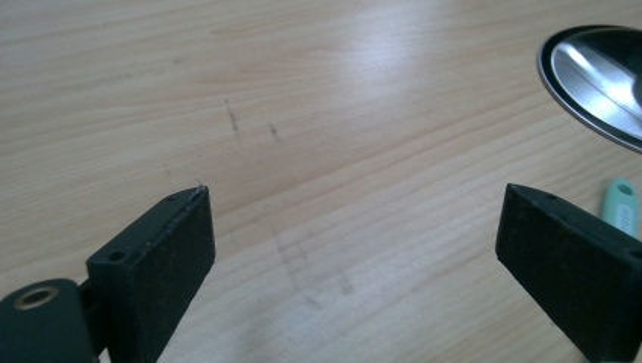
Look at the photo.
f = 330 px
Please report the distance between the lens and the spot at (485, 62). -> 23.9 centimeters.
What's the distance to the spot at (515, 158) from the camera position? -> 18.8 centimeters.
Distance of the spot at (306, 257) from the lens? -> 15.2 centimeters.
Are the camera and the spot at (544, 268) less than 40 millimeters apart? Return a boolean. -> False
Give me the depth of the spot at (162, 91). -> 21.4 centimeters.
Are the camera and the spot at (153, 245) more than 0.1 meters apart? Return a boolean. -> False
